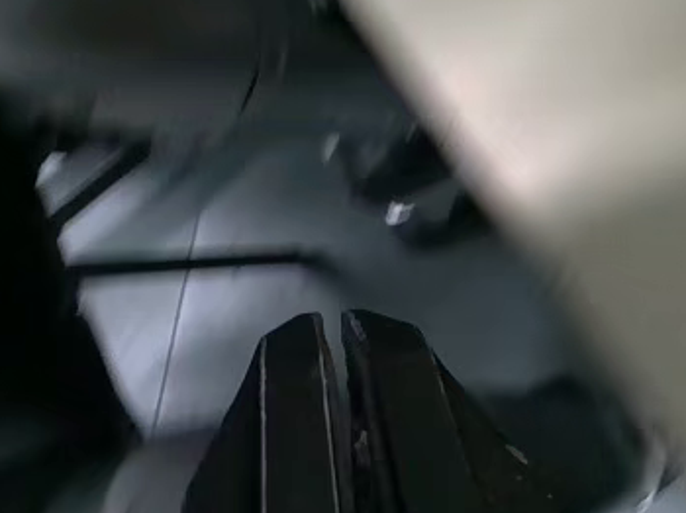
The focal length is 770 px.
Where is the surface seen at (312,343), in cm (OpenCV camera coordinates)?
(-0.4, 1.0, 8.8)

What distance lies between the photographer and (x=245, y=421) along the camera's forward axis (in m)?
0.076

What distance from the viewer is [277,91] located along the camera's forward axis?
390 mm

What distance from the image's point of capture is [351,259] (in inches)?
37.34

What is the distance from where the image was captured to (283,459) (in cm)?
7.0

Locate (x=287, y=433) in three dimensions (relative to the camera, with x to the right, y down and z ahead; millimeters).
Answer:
(-5, 17, 73)

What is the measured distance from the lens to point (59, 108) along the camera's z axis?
0.313 metres

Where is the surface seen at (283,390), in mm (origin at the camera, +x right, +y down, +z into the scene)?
(-6, 14, 79)

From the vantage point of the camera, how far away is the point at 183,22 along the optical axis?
0.342m

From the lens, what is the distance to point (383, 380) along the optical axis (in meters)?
0.080

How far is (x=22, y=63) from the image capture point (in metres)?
0.291

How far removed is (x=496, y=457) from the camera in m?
0.074
